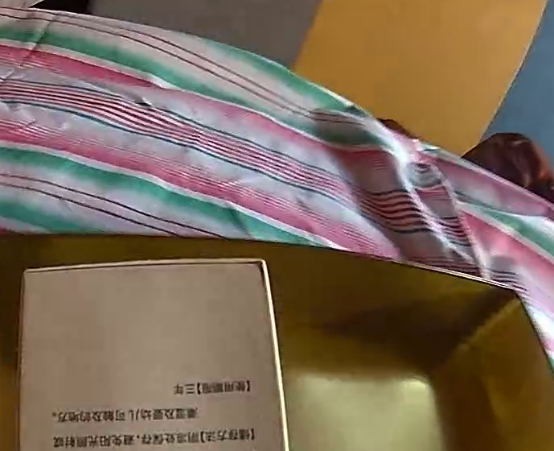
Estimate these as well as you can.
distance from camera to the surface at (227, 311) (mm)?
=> 97
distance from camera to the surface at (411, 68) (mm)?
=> 834
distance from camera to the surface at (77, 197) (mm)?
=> 241
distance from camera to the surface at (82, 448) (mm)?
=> 76
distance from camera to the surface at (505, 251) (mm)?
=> 382
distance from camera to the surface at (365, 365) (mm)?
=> 235
